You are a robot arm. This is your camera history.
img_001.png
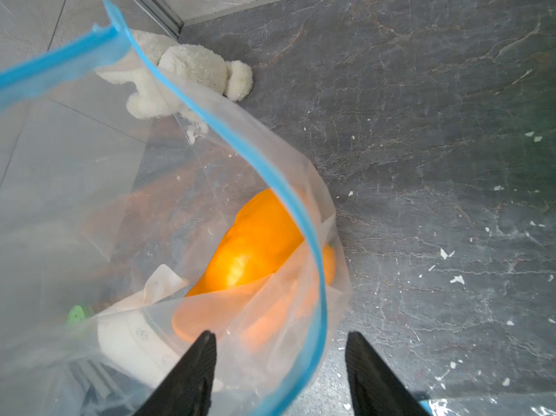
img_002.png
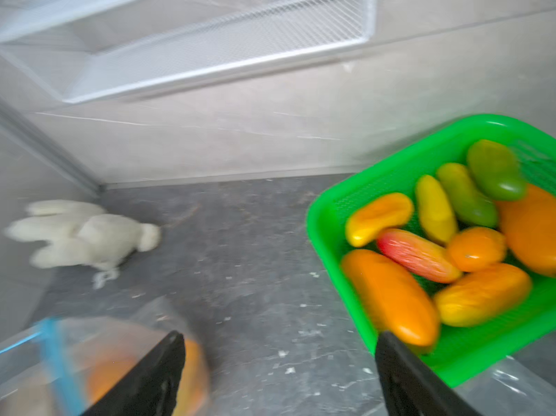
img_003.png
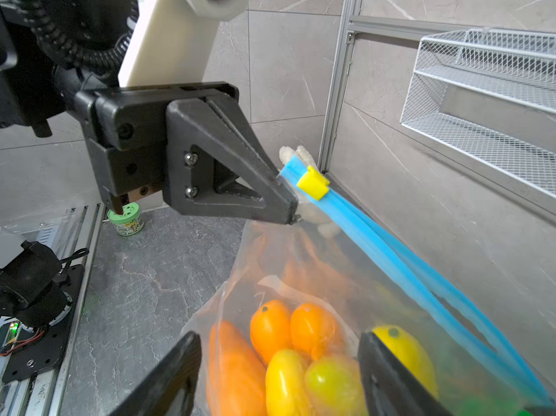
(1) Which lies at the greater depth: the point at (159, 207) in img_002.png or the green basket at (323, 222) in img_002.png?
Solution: point at (159, 207) in img_002.png
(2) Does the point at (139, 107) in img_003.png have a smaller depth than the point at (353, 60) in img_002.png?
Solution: Yes
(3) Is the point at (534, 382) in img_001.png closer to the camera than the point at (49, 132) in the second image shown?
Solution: Yes
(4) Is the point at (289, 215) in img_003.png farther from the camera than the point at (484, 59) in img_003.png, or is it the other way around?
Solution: point at (484, 59) in img_003.png
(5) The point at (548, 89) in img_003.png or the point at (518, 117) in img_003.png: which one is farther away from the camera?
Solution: point at (518, 117) in img_003.png
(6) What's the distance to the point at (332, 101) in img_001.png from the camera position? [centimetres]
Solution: 32.2
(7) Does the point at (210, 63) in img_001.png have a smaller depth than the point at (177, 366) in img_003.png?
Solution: No
